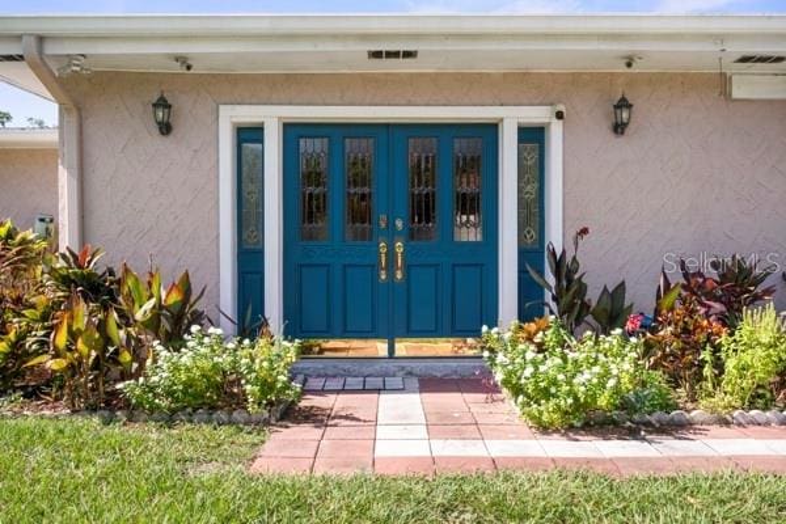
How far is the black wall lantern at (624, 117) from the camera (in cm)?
611.3
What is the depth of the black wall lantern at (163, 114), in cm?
606.2
